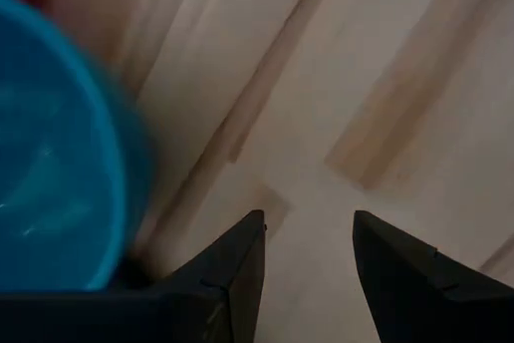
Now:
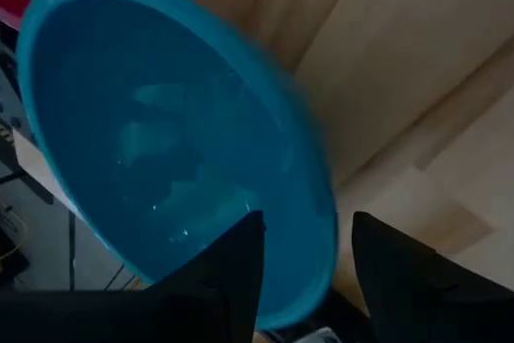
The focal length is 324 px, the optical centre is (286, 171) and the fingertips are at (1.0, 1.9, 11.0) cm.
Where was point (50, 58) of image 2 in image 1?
out of view
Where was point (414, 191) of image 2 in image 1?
[232, 182]
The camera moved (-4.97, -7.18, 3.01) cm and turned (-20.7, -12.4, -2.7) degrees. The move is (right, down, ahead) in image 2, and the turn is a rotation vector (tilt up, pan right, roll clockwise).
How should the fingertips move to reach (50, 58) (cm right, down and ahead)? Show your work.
In image 1: out of view, so can't triangulate
Depth by eye ≈ 13.7 cm
Right of the camera ≈ -10.1 cm
Down from the camera ≈ -4.9 cm
From the fingertips = (right, down, depth) − fingertips = (-10.1, -4.9, 13.7) − (1.0, 1.9, 11.0) = (-11.1, -6.8, 2.7) cm
Would the fingertips close on that exact spot? no
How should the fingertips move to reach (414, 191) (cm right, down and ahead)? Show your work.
In image 1: (232, 182)
Lens distortion: small
Without the rotation = (232, 182) rotated by (20.7, 12.4, 2.7) degrees = (305, 60)
Disparity in y = 60 − 191 = -131 px
Pixels from centre = 60 − 171 = -111 px
Depth = (focal length × move down − pixels from centre × move ahead) ÷ disparity = (324 × (-7.18) − (-111) × 3.01) ÷ (-131) = (-2326.32 − (-334.11)) ÷ (-131) = -1992.21 ÷ (-131) = 15.2 cm
Right of the camera = (x − centre x) × depth ÷ focal length = (414 − 286) × 15.2 ÷ 324 = 6.0 cm
Down from the camera = (y − centre y) × depth ÷ focal length = (191 − 171) × 15.2 ÷ 324 = 0.9 cm
From the fingertips = (right, down, depth) − fingertips = (6.0, 0.9, 15.2) − (1.0, 1.9, 11.0) = (5.0, -1.0, 4.2) cm
Would the fingertips close on that exact spot? no
